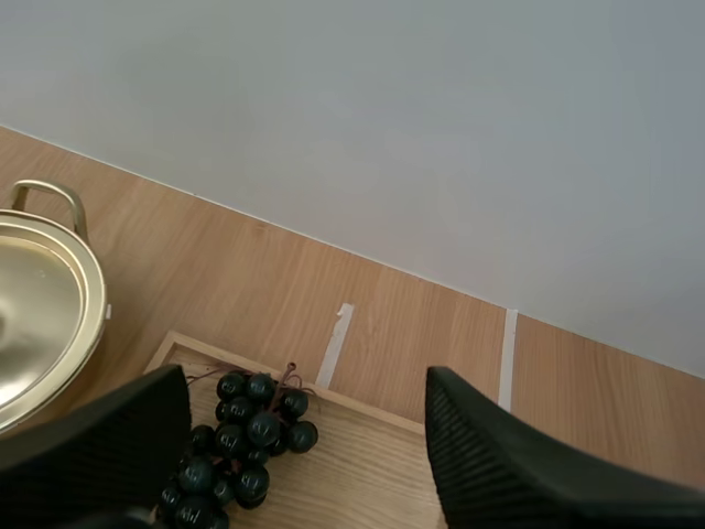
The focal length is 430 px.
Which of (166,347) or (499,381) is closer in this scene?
(166,347)

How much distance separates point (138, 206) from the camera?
422 millimetres

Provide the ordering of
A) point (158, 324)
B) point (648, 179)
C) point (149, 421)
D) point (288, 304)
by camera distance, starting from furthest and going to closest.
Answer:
point (288, 304) → point (158, 324) → point (648, 179) → point (149, 421)

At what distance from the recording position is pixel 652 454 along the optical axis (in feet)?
1.288

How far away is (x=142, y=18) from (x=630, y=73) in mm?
310

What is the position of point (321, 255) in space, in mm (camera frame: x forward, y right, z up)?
(436, -35, 14)

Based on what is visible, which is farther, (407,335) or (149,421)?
(407,335)

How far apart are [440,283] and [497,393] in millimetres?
121

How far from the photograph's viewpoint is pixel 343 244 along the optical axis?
43.8 cm

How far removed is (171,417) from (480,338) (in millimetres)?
361

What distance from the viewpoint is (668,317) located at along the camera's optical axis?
1.274ft

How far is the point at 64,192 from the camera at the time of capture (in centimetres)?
30.8

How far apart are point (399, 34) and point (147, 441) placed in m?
0.248

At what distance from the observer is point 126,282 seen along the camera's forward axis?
0.379 m

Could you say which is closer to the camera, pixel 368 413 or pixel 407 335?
pixel 368 413

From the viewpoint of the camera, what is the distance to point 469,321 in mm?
430

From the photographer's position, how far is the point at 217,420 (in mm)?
326

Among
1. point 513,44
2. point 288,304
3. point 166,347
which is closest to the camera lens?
point 513,44

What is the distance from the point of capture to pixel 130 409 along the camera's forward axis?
0.087 m

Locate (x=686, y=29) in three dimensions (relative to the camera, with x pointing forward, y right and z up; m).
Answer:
(0.210, 0.164, 0.119)

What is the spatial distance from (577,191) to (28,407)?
38.2cm

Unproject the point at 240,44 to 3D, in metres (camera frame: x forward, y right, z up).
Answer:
(0.286, -0.077, 0.151)

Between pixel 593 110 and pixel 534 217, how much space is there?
98 millimetres
